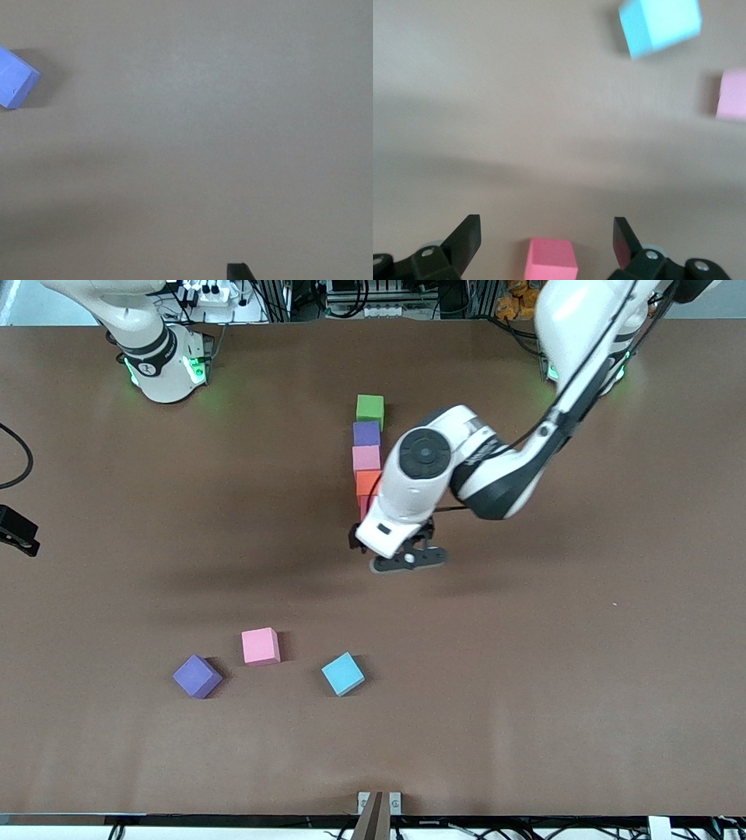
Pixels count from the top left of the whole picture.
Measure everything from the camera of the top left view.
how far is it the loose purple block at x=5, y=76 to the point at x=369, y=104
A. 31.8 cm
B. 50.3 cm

B

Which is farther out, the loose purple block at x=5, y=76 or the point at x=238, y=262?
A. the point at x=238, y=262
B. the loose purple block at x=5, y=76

A

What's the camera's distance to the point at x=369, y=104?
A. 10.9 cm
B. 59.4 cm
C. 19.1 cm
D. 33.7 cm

B

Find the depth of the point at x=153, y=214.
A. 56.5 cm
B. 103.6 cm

A

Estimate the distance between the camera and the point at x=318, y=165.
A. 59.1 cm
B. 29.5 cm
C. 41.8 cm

A

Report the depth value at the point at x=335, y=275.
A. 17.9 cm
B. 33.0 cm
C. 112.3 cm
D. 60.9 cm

D

